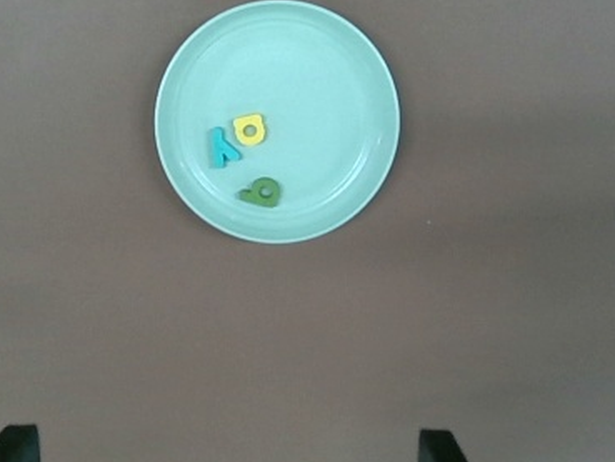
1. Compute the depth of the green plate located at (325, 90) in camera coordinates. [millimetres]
The green plate located at (325, 90) sits about 535 millimetres away.
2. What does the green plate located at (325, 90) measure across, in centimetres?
19.9 centimetres
